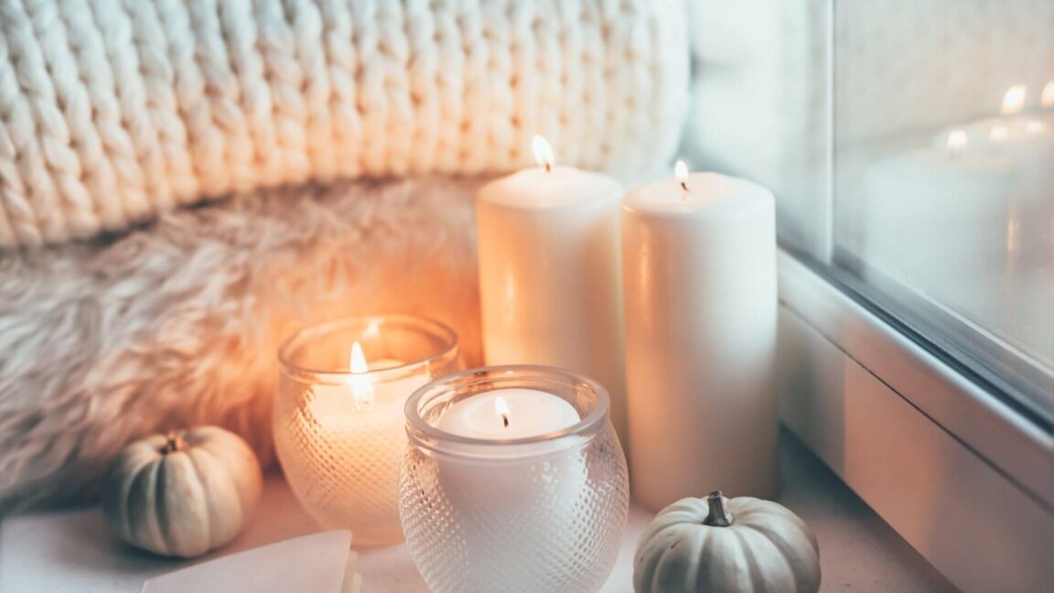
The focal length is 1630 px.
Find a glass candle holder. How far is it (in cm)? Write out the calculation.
Location: (353, 415)
Opposite edges: (328, 526), (379, 318)
Apparent span = √((379 - 328)² + (526 - 318)²) = 214 px
Physical span ≈ 9.9 cm
Distance from the camera = focal length · physical span / apparent span = 1630 · 9.9 / 214 = 75.4 cm
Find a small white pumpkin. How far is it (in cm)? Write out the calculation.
Location: (181, 491)
Opposite edges: (103, 511), (259, 470)
Apparent span = √((259 - 103)² + (511 - 470)²) = 161 px
Physical span ≈ 7.4 cm
Distance from the camera = focal length · physical span / apparent span = 1630 · 7.4 / 161 = 74.9 cm
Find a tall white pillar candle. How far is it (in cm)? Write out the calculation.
Location: (701, 337)
Opposite edges: (698, 175), (701, 495)
Apparent span = √((701 - 698)² + (495 - 175)²) = 320 px
Physical span ≈ 14.5 cm
Distance from the camera = focal length · physical span / apparent span = 1630 · 14.5 / 320 = 73.9 cm
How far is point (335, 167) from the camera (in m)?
0.813
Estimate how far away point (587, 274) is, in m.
0.768
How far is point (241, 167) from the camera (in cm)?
79.6
